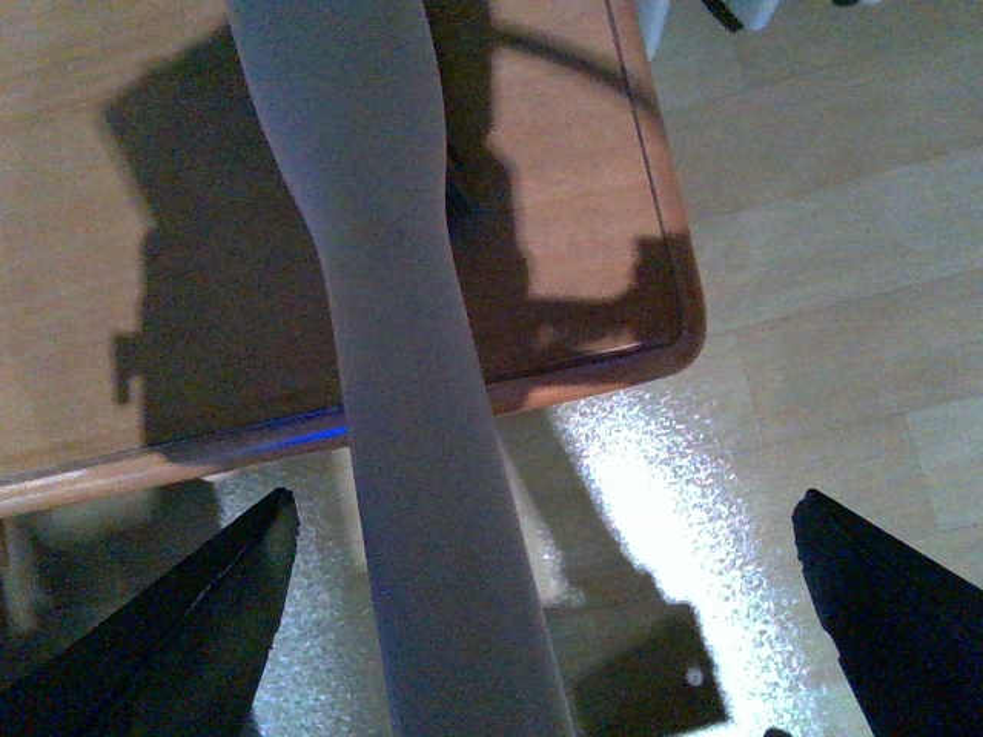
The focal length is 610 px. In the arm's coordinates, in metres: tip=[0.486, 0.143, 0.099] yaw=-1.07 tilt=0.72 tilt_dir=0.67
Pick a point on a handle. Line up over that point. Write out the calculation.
Handle: pixel (417, 399)
Going straight down, the gripper lands at: (570, 496)
Error right in the image ≈ -0.022 m
Error up in the image ≈ 0.019 m
Image right, in the arm's axes = (cos(yaw), sin(yaw)) = (cos(-1.07), sin(-1.07)) = (0.480, -0.877)
Image up, in the arm's axes = (-sin(yaw), cos(yaw)) = (0.877, 0.480)
Move = error right * image right + error up * image up = -0.022 * (0.480, -0.877) + 0.019 * (0.877, 0.480) = (0.006, 0.028) m
New position = tip + move = (0.486, 0.143) + (0.006, 0.028) = (0.492, 0.171) m
Distance to move = sqrt(0.006^2 + 0.028^2) = 0.029 m
Lined up already (within 0.02 m)? 0.029 >= 0.02, so no
